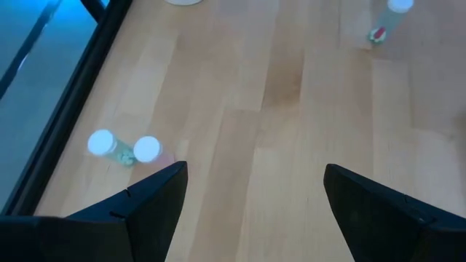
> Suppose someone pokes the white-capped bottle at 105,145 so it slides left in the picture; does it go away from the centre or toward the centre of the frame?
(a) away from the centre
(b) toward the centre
(a) away from the centre
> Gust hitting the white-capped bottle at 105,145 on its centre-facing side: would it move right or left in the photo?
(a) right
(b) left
(b) left
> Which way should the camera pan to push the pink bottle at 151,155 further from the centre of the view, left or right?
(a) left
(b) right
(b) right
